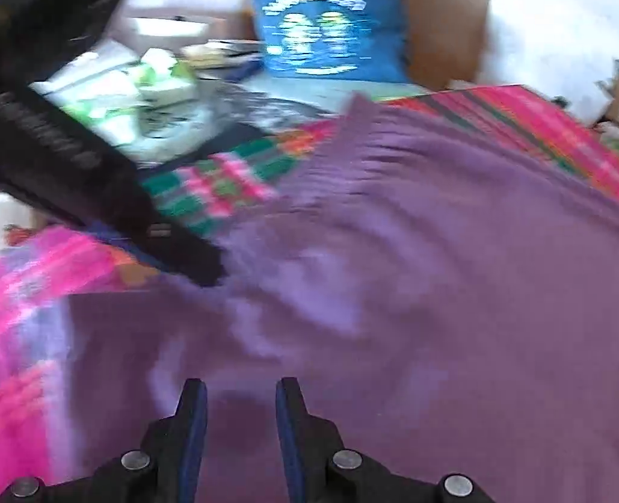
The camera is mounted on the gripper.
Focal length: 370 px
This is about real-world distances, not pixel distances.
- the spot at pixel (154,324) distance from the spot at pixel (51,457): 8.7 centimeters
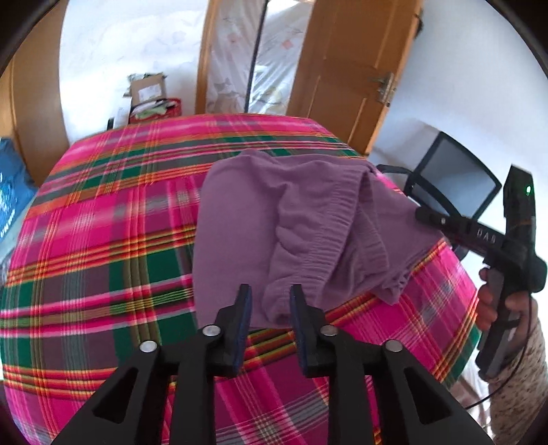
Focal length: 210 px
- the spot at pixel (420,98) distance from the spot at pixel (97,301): 159.3 centimeters
